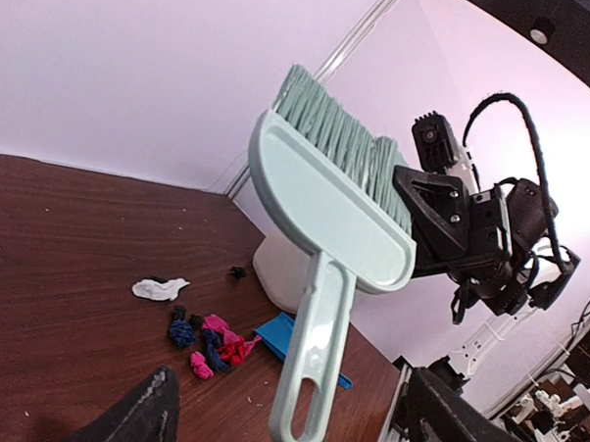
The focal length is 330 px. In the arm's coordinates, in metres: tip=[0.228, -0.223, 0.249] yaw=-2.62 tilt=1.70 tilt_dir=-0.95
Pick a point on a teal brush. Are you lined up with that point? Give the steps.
Teal brush: pixel (321, 172)
Where the gripper would land if lowered straight down: (282, 397)
Offset right in the picture: about -0.023 m (measured parallel to the ground, though from here the point appears right of the landing spot)
Offset up in the picture: about 0.076 m
Picture right, in the arm's axes = (cos(yaw), sin(yaw)) = (cos(-2.62), sin(-2.62)) = (-0.867, -0.498)
Picture up, in the arm's axes = (-sin(yaw), cos(yaw)) = (0.498, -0.867)
Move = offset right * picture right + offset up * picture up = -0.023 * (-0.867, -0.498) + 0.076 * (0.498, -0.867) = (0.058, -0.054) m
Target = tip + move = (0.228, -0.223) + (0.058, -0.054) = (0.286, -0.277) m
Length of the move = sqrt(0.058^2 + (-0.054)^2) = 0.079 m
Lined up (within 0.02 m)? 0.079 >= 0.02, so no
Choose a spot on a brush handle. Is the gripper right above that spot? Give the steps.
Brush handle: pixel (319, 336)
Where the gripper would land if lowered straight down: (282, 397)
Offset right in the picture: about 0.005 m
Offset up in the picture: about 0.023 m
Picture right, in the arm's axes = (cos(yaw), sin(yaw)) = (cos(-2.62), sin(-2.62)) = (-0.867, -0.498)
Picture up, in the arm's axes = (-sin(yaw), cos(yaw)) = (0.498, -0.867)
Move = offset right * picture right + offset up * picture up = 0.005 * (-0.867, -0.498) + 0.023 * (0.498, -0.867) = (0.007, -0.022) m
Target = tip + move = (0.228, -0.223) + (0.007, -0.022) = (0.235, -0.245) m
Length of the move = sqrt(0.007^2 + (-0.022)^2) = 0.023 m
Lined up (within 0.02 m)? 0.023 >= 0.02, so no
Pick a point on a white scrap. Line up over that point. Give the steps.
White scrap: pixel (149, 289)
Where the gripper would land if lowered straight down: (282, 397)
Offset right in the picture: about -0.081 m
Offset up in the picture: about 0.296 m
Picture right, in the arm's axes = (cos(yaw), sin(yaw)) = (cos(-2.62), sin(-2.62)) = (-0.867, -0.498)
Picture up, in the arm's axes = (-sin(yaw), cos(yaw)) = (0.498, -0.867)
Move = offset right * picture right + offset up * picture up = -0.081 * (-0.867, -0.498) + 0.296 * (0.498, -0.867) = (0.218, -0.216) m
Target = tip + move = (0.228, -0.223) + (0.218, -0.216) = (0.446, -0.439) m
Length of the move = sqrt(0.218^2 + (-0.216)^2) = 0.307 m
Lined up before moving (within 0.02 m)? 0.307 >= 0.02, so no
